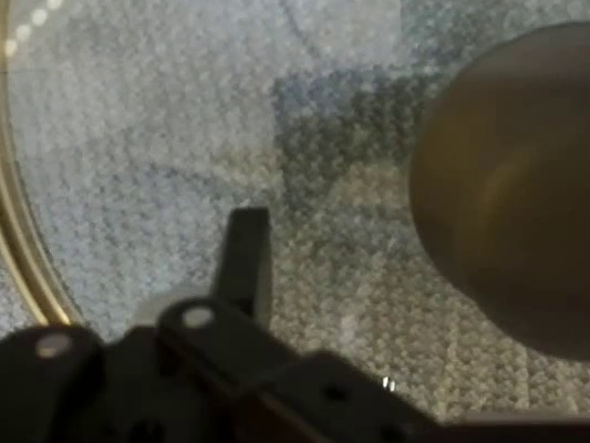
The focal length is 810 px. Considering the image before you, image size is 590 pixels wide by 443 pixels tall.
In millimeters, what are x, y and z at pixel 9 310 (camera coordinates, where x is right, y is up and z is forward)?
(-74, -23, 219)

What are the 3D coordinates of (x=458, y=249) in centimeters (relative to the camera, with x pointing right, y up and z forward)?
(3.0, -0.5, 14.6)

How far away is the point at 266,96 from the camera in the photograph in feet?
0.617

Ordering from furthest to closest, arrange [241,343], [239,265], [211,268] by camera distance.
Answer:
[211,268]
[239,265]
[241,343]

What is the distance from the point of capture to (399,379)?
0.719 ft

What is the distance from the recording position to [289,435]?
0.297ft

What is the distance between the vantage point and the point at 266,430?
0.312 ft

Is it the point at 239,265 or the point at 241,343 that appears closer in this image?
the point at 241,343

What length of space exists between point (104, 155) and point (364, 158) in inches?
2.47

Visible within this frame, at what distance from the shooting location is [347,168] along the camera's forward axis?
0.639 ft

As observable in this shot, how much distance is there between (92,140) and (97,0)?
3.4 cm

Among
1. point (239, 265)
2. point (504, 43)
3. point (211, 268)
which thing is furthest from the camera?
point (211, 268)

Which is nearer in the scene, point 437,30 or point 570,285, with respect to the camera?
point 570,285

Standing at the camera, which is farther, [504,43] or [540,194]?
[504,43]

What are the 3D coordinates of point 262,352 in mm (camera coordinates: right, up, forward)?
(-4, -17, 108)

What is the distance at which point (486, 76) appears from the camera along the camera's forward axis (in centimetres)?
15.5

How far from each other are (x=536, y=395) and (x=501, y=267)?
0.296 ft

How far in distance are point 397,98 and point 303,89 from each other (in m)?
0.022

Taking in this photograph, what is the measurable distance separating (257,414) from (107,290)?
0.418 feet

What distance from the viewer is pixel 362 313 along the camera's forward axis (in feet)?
0.694

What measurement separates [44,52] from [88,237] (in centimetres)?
4.8

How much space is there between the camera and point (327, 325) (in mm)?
214

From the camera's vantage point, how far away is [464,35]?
178 millimetres
